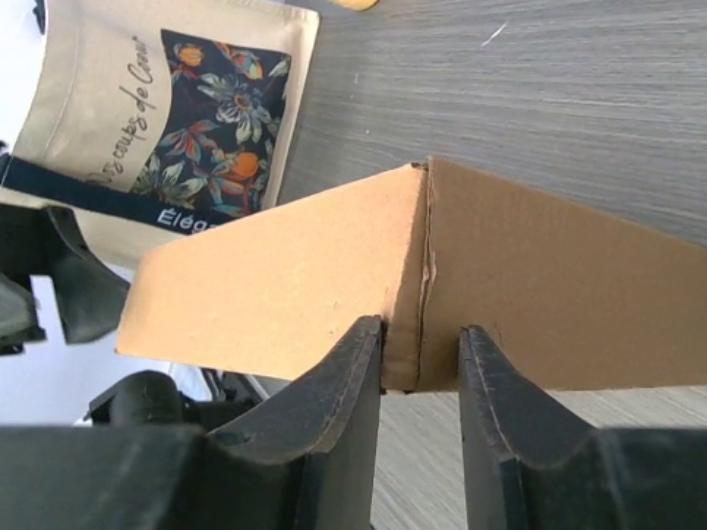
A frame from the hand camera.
From the end effector fingertips to the paper box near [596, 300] it is 7 cm.
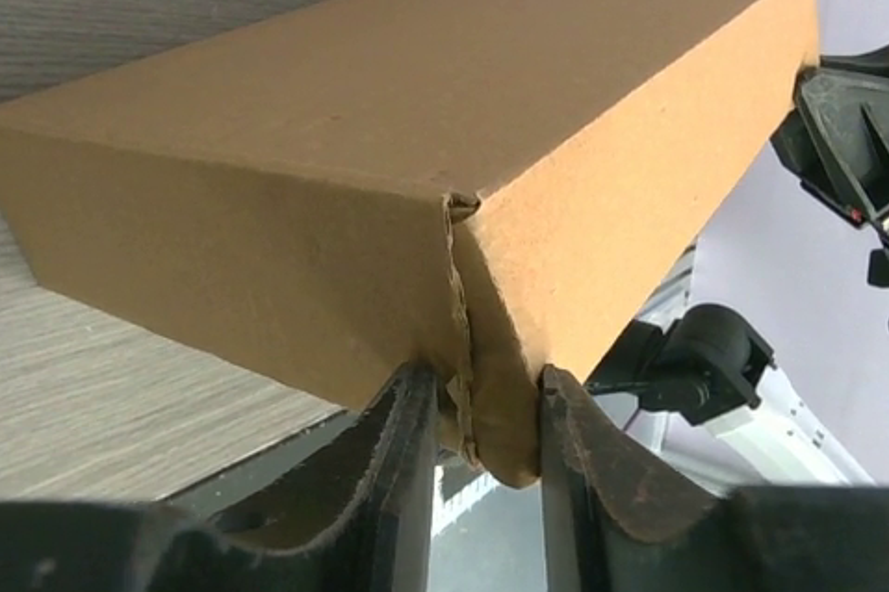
From the end effector fingertips to the box near [450, 166] it is 4 cm.
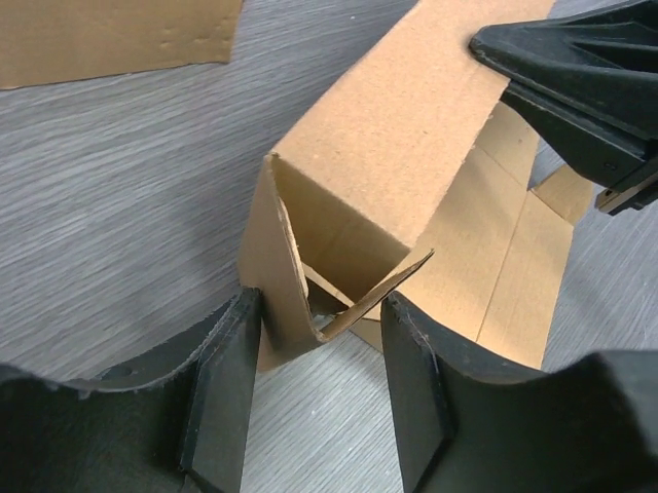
From the end effector fingertips to the box near [58, 40] it is 15 cm.
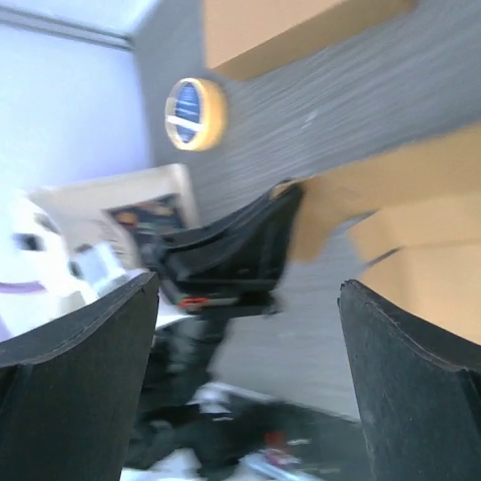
From the end effector fingertips to the box near [252, 37] it is 38 cm.
